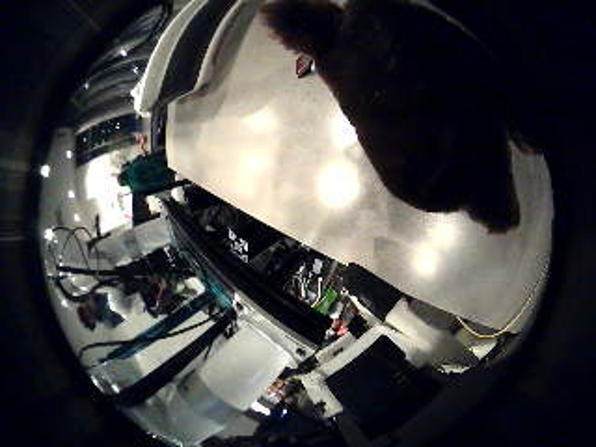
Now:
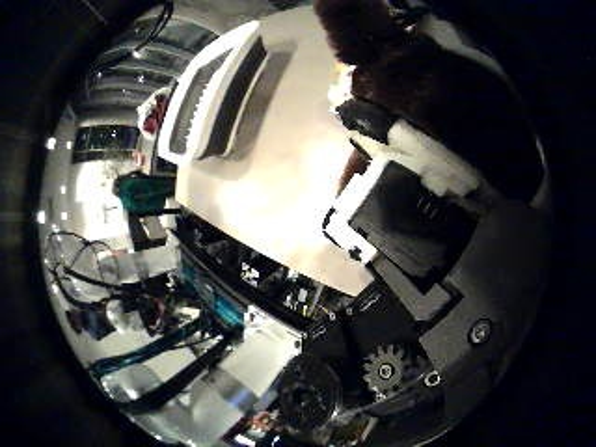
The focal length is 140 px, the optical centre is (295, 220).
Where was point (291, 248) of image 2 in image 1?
[290, 206]
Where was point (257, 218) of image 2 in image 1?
[239, 163]
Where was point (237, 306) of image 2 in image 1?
[226, 289]
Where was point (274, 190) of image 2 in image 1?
[259, 112]
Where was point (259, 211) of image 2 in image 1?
[241, 151]
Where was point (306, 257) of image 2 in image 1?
[315, 222]
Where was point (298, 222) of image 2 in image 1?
[300, 156]
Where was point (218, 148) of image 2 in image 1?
[185, 81]
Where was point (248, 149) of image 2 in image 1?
[226, 74]
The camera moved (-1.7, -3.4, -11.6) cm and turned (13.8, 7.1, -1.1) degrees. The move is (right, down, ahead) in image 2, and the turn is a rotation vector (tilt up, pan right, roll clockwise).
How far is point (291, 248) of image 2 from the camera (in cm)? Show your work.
In image 1: (290, 206)
Lens distortion: small
Corrected for the turn = (290, 206) rotated by (-13.8, -7.1, 1.1) degrees = (272, 240)
Disparity in x = 272 - 291 = -19 px
Pixels from centre = 272 - 295 = -23 px
Depth = (focal length · move right - pixels from centre · move ahead) / disparity = (140 · (-1.7) - (-23) · (-11.6)) / (-19) = (-238 - 266.8) / (-19) = -504.8 / (-19) = 26.6 cm
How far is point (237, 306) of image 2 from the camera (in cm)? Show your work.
In image 1: (226, 289)
Lens distortion: too large to triangulate
Estimated depth ≈ 28.6 cm
